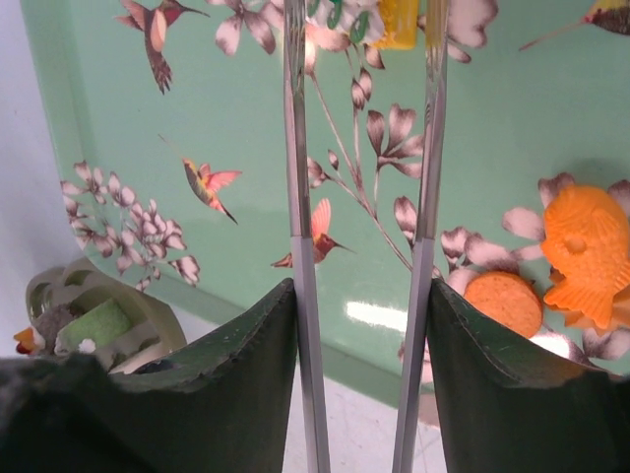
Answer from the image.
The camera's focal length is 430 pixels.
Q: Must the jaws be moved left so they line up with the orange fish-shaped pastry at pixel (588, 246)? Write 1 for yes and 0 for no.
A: 0
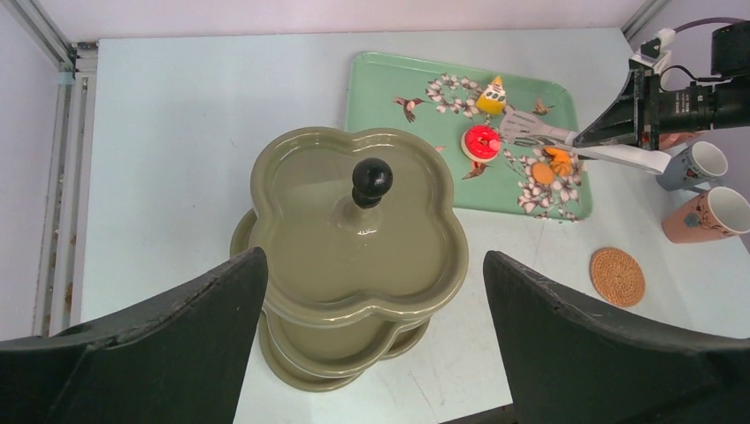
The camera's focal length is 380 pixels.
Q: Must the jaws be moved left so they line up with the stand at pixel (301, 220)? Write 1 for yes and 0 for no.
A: 1
